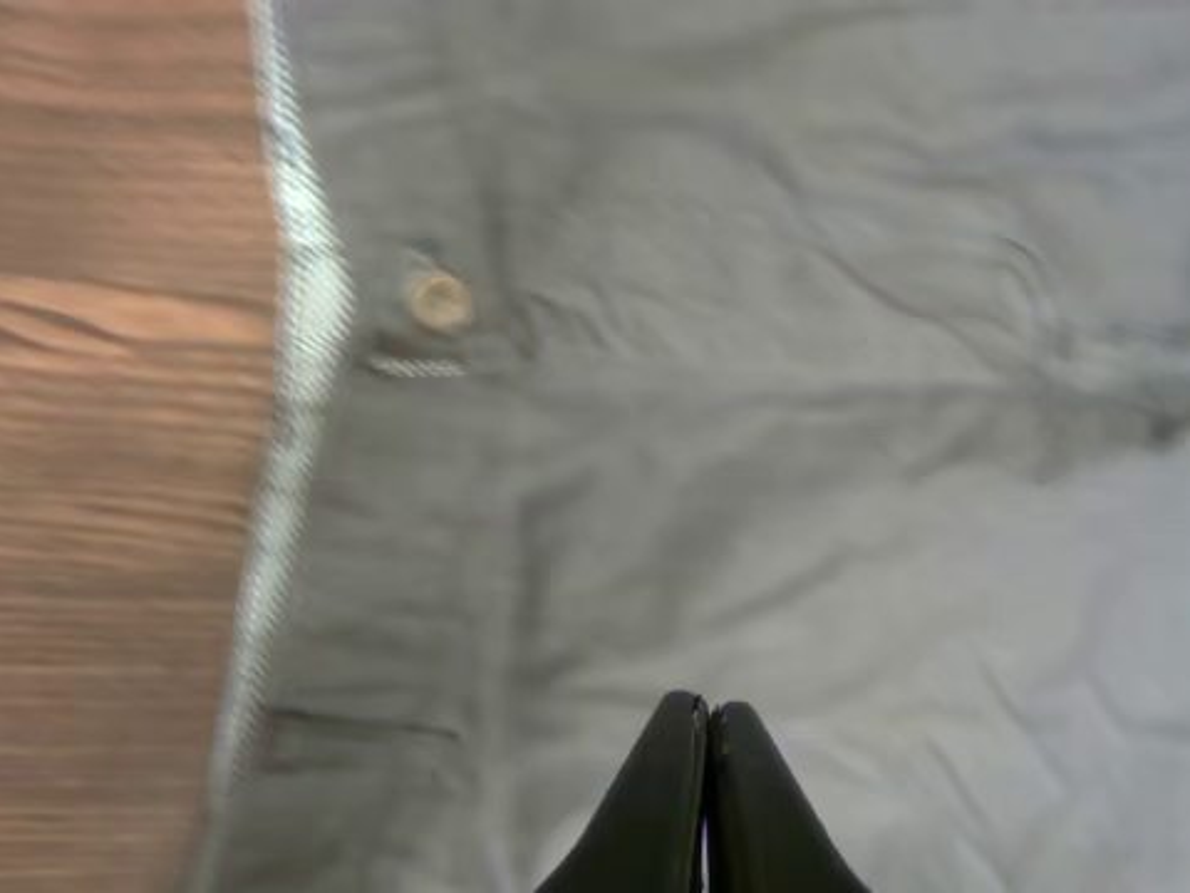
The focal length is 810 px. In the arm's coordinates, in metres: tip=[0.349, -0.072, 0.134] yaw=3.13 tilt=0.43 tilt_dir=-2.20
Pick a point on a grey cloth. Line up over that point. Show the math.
Grey cloth: at (916, 445)
Going straight down, the gripper lands at: (583, 512)
Error right in the image: about 0.105 m
Error up in the image: about 0.018 m
Image right, in the arm's axes = (cos(yaw), sin(yaw)) = (cos(3.13), sin(3.13)) = (-1.000, 0.012)
Image up, in the arm's axes = (-sin(yaw), cos(yaw)) = (-0.012, -1.000)
Move = error right * image right + error up * image up = 0.105 * (-1.000, 0.012) + 0.018 * (-0.012, -1.000) = (-0.105, -0.017) m
Goal = tip + move = (0.349, -0.072) + (-0.105, -0.017) = (0.244, -0.089) m
Distance to move = sqrt((-0.105)^2 + (-0.017)^2) = 0.106 m
Lined up before moving (within 0.02 m)? 0.106 >= 0.02, so no
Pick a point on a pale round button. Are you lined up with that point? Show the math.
Pale round button: at (442, 296)
Going straight down, the gripper lands at: (583, 512)
Error right in the image: about -0.038 m
Error up in the image: about 0.061 m
Image right, in the arm's axes = (cos(yaw), sin(yaw)) = (cos(3.13), sin(3.13)) = (-1.000, 0.012)
Image up, in the arm's axes = (-sin(yaw), cos(yaw)) = (-0.012, -1.000)
Move = error right * image right + error up * image up = -0.038 * (-1.000, 0.012) + 0.061 * (-0.012, -1.000) = (0.037, -0.061) m
Goal = tip + move = (0.349, -0.072) + (0.037, -0.061) = (0.386, -0.133) m
Distance to move = sqrt(0.037^2 + (-0.061)^2) = 0.071 m
Lined up (within 0.02 m)? 0.071 >= 0.02, so no
